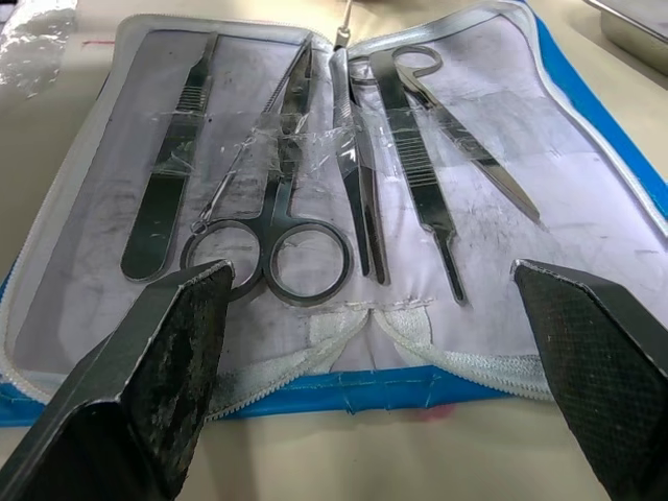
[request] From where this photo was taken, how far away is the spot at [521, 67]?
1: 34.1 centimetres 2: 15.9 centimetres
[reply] 2
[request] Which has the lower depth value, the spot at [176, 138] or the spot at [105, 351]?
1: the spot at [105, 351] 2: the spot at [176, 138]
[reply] 1
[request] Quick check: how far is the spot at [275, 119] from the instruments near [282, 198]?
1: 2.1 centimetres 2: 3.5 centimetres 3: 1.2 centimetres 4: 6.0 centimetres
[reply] 2
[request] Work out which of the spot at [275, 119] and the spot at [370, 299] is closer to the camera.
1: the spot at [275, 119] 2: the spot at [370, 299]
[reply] 2
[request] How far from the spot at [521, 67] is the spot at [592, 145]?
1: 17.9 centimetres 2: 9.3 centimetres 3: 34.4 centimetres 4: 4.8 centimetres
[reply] 4
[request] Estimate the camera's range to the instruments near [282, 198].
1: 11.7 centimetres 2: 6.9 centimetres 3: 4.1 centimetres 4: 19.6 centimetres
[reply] 1
